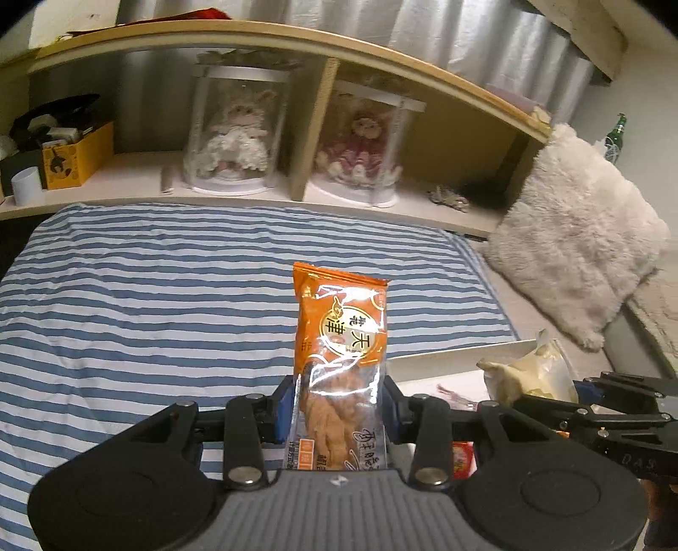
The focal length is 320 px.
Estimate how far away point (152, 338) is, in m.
0.295
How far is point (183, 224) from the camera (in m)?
0.420
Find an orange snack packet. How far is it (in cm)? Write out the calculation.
Pixel: (341, 338)
Endpoints: (294, 365), (384, 370)
Size in the image = sqrt((384 - 294)^2 + (370 - 365)^2) = 90 px
Real size: about 4.2 cm
Distance = focal length * real size / size in the image = 320 * 4.2 / 90 = 14.9 cm
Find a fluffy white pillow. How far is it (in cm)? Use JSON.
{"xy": [581, 236], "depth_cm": 47.0}
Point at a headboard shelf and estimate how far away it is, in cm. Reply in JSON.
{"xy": [255, 43], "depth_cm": 31.4}
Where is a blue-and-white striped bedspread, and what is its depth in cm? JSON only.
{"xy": [148, 297], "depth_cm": 32.3}
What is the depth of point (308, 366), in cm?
14.2
